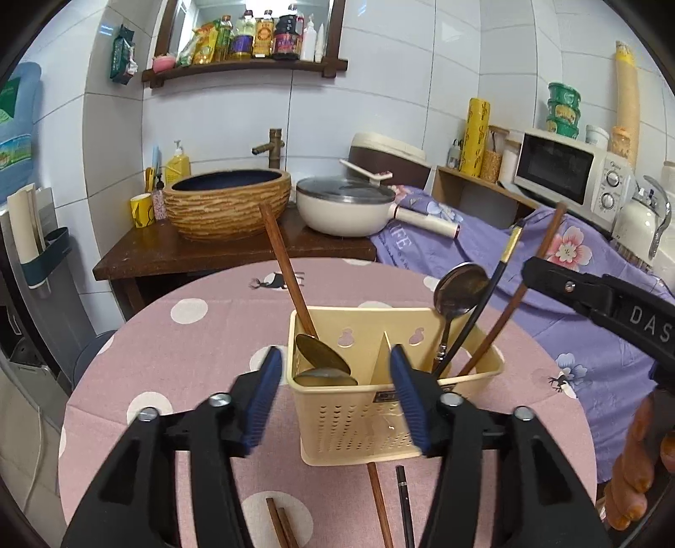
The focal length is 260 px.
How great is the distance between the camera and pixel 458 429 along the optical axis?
0.197ft

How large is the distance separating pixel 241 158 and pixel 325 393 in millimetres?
965

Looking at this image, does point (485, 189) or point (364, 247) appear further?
point (485, 189)

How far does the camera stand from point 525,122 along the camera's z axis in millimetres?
702

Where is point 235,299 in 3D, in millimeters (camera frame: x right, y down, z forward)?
(-178, 27, 431)

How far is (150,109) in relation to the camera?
2.019 ft

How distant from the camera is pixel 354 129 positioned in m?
0.903

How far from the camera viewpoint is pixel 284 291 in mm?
466

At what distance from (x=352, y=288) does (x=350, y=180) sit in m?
0.418

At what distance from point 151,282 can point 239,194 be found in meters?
0.385

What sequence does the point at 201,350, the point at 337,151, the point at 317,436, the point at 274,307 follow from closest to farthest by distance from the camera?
the point at 317,436
the point at 201,350
the point at 274,307
the point at 337,151

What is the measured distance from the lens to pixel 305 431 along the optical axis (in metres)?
0.166

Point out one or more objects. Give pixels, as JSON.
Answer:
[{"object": "cream utensil caddy", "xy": [392, 405]}]

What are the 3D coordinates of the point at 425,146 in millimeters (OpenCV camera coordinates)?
(399, -623, 1010)

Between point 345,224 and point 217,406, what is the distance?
603 mm

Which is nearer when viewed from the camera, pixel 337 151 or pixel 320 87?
pixel 320 87

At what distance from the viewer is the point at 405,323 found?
19.8cm

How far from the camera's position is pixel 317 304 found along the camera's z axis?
44.1 centimetres
